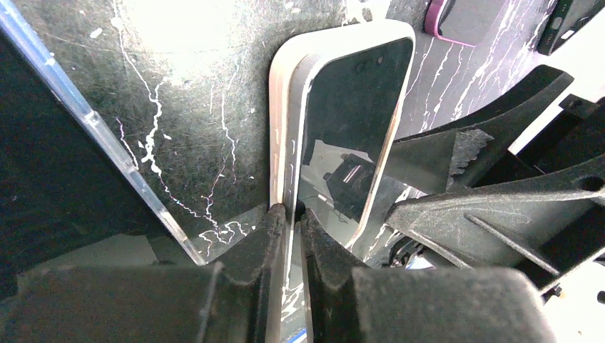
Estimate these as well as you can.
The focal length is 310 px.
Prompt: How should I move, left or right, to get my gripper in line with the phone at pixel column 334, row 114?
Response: Right

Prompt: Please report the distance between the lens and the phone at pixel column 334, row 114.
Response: 4.8 inches

